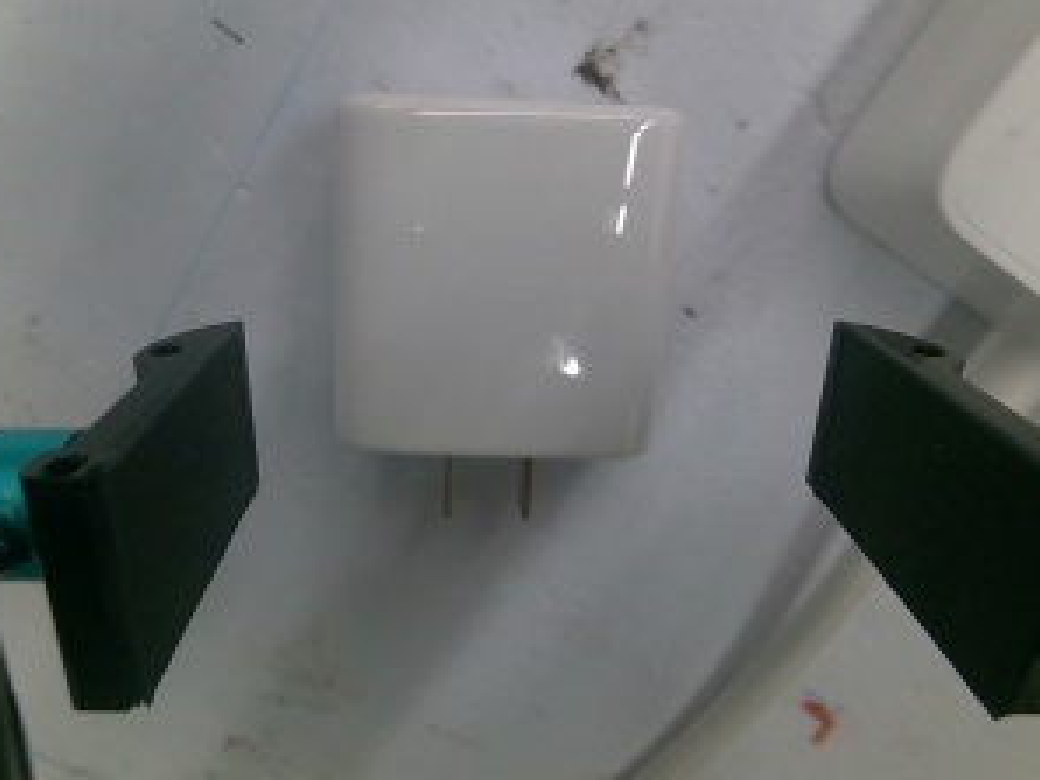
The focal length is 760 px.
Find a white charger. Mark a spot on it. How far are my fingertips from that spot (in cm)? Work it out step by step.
Where the fingertips would meet: pixel (530, 411), depth ≈ 11.4 cm
White charger: pixel (505, 194), depth ≈ 9.8 cm
Forward = object depth − fingertip depth = 9.8 − 11.4 = -1.6 cm
Right of the fingertips ≈ -0.4 cm
Down from the fingertips ≈ -2.9 cm
Straight-line distance = √(forward² + right² + down²) = √((-1.6)² + (-0.4)² + (-2.9)²) = 3.3 cm
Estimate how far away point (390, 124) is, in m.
0.096
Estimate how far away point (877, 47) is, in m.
0.120
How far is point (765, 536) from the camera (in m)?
0.142
